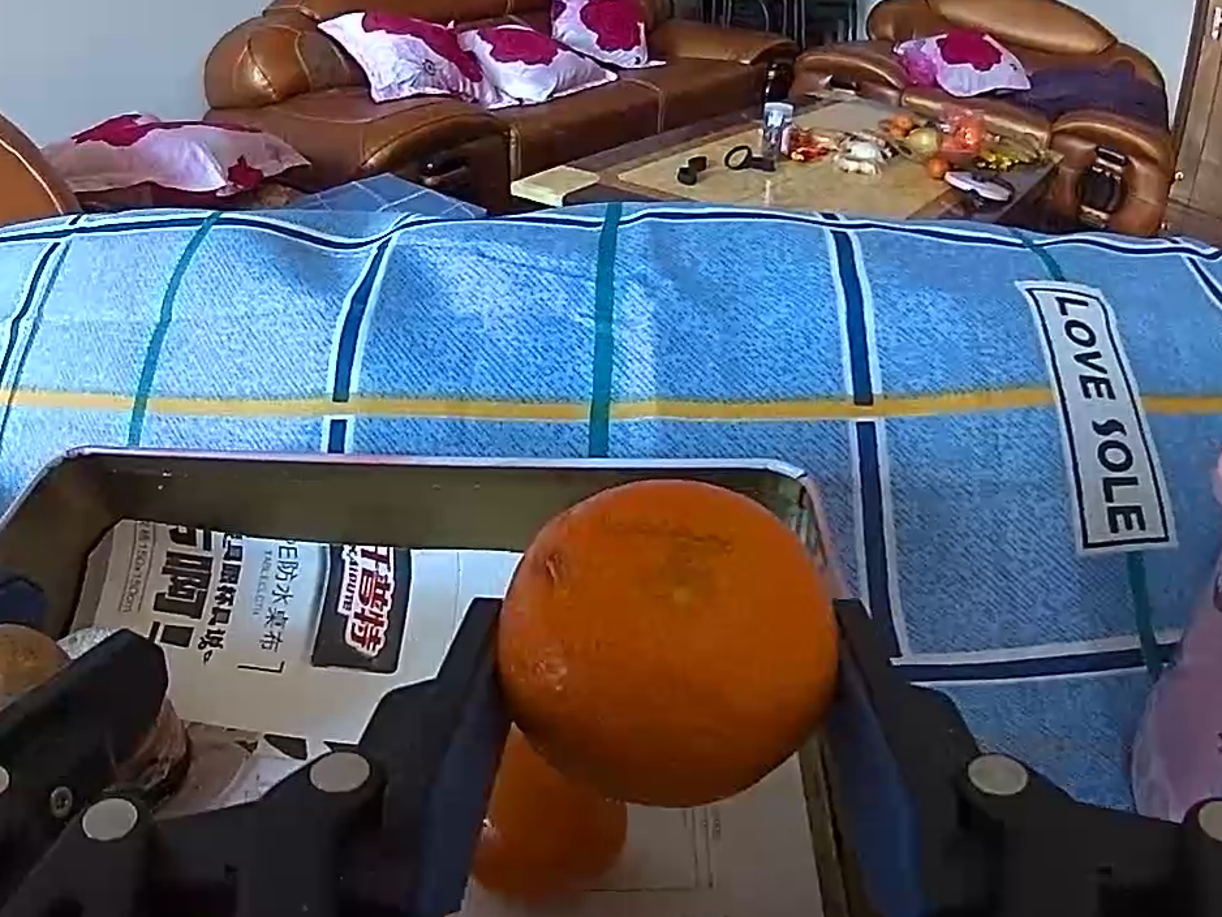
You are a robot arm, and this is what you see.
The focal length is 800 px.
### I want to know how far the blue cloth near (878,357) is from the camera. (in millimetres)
Maybe 235 millimetres.

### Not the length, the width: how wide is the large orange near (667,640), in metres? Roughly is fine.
Looks like 0.04 metres.

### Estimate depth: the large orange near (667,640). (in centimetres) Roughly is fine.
Approximately 9 centimetres.

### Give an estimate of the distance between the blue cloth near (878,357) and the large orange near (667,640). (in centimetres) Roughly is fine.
Around 16 centimetres, point to point.

